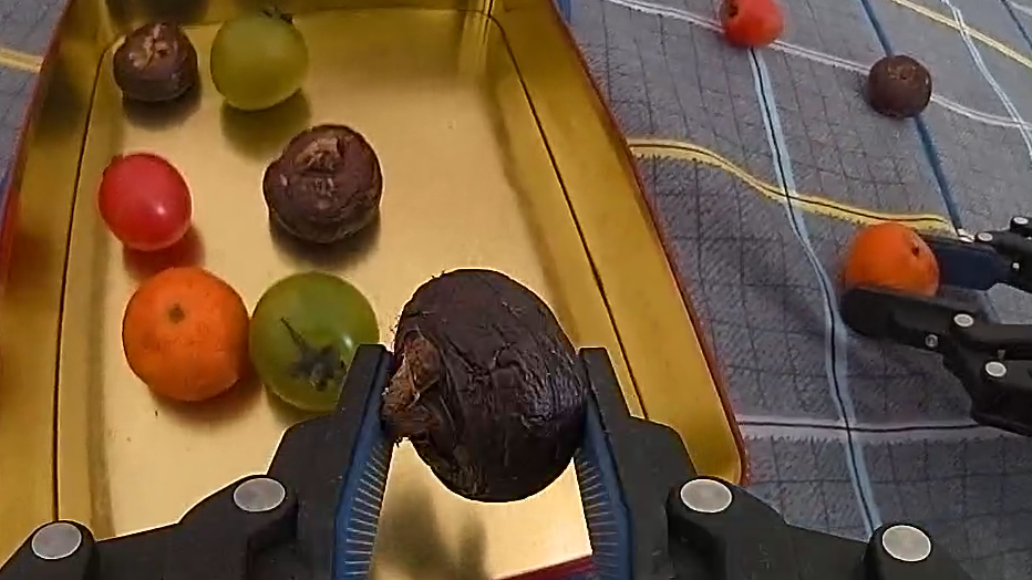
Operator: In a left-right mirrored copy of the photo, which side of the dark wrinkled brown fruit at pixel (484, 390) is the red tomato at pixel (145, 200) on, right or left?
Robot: right
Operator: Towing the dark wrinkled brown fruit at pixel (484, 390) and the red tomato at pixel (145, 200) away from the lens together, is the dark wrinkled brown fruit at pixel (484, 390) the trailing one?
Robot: yes
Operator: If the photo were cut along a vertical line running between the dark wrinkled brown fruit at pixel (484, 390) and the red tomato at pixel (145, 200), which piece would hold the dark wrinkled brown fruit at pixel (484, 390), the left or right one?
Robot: right
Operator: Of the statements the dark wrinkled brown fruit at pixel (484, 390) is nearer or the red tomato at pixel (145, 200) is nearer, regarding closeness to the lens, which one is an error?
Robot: the red tomato is nearer
